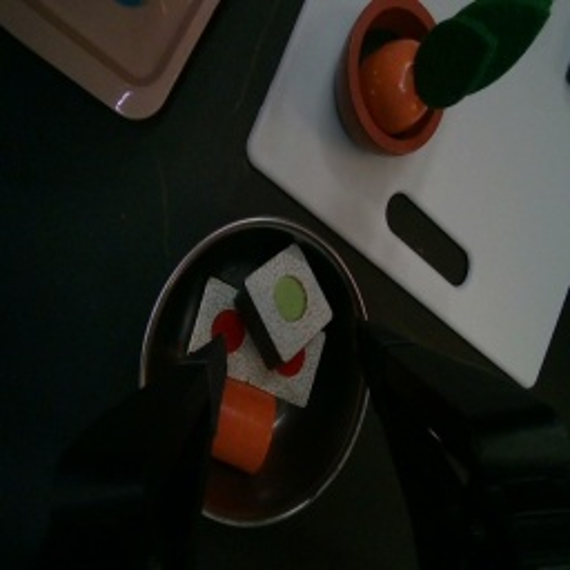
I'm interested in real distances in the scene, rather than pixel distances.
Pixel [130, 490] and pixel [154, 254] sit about fourteen centimetres from each other.
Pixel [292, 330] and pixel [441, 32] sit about twelve centimetres from each other.
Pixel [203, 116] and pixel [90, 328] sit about eleven centimetres from each other.
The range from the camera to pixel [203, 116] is nineteen centimetres.
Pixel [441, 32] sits sixteen centimetres from the camera.
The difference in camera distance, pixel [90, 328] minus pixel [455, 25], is four centimetres.
